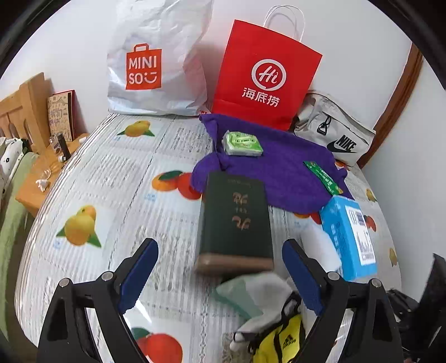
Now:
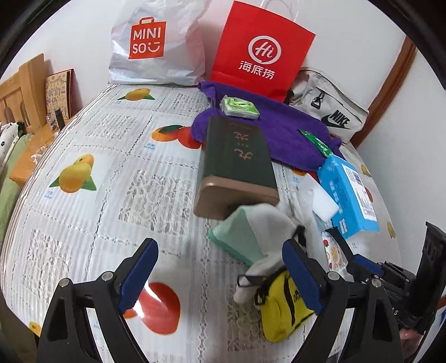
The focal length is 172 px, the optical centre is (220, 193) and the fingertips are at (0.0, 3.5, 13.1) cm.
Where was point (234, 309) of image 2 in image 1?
[229, 352]
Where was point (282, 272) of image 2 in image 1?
[274, 329]
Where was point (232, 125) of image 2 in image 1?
[231, 182]
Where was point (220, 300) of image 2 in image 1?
[217, 346]
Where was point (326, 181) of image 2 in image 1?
[328, 223]
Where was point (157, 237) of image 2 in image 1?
[161, 295]
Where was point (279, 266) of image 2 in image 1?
[272, 323]
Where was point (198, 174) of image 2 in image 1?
[198, 231]
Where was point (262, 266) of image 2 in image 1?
[256, 323]
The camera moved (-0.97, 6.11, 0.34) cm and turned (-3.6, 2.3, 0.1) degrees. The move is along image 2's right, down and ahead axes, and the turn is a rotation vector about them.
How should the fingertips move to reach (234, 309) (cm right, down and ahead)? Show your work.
Match in image 1: (229, 352)
Lens distortion: too large to triangulate
Depth: about 14.3 cm
Right of the camera: about 1.5 cm
Down from the camera: about 11.5 cm
From the fingertips = (right, down, depth) - fingertips = (1.5, 11.5, 14.3) - (0.0, 3.5, 13.1) = (1.5, 8.0, 1.2) cm
Between the fingers? no
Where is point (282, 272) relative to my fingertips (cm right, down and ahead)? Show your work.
Match in image 1: (274, 329)
Lens distortion: too large to triangulate
Depth: about 13.2 cm
Right of the camera: about 5.4 cm
Down from the camera: about 6.9 cm
From the fingertips = (right, down, depth) - fingertips = (5.4, 6.9, 13.2) - (0.0, 3.5, 13.1) = (5.4, 3.4, 0.1) cm
Between the fingers? no
